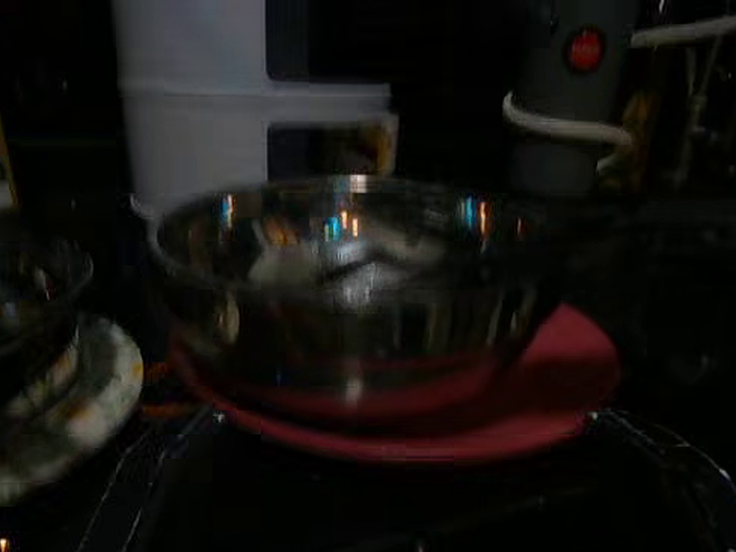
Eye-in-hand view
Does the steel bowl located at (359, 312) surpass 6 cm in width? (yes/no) yes
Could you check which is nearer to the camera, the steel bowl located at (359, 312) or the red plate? the steel bowl
